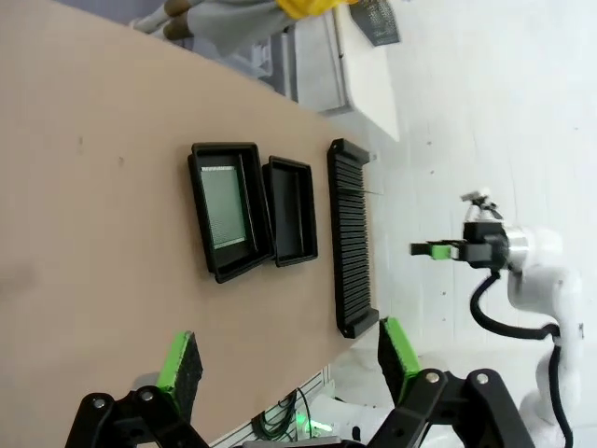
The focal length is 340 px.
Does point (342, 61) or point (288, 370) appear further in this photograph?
point (342, 61)

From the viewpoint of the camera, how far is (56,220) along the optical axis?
28.1 cm

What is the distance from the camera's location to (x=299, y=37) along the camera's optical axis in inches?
93.18

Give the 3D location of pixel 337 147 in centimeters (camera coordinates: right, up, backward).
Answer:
(9.6, 19.6, -79.2)

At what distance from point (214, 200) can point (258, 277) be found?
0.511 ft

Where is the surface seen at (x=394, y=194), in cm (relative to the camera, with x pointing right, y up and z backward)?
(57.0, 19.9, -192.2)

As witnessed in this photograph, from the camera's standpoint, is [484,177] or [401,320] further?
[401,320]

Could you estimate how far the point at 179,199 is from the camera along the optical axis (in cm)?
42.5

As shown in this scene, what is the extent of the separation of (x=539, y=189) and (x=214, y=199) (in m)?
1.73

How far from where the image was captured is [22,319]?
23.9cm

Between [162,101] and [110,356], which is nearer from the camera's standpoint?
[110,356]

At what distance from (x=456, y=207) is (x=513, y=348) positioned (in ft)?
2.80

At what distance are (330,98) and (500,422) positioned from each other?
7.656 feet

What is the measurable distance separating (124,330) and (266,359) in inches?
11.02

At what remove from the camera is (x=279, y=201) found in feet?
2.01

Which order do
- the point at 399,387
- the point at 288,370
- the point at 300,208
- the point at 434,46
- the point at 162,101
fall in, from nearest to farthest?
the point at 399,387, the point at 162,101, the point at 288,370, the point at 300,208, the point at 434,46

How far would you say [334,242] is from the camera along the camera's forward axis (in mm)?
788

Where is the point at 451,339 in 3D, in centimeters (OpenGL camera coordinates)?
(87.2, -62.8, -170.8)

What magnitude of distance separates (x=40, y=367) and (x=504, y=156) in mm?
1987

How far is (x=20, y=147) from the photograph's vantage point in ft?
0.81

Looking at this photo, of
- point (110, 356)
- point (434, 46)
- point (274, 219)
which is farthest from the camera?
point (434, 46)

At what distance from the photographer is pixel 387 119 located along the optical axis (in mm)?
1317

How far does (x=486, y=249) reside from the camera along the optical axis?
1.708 ft
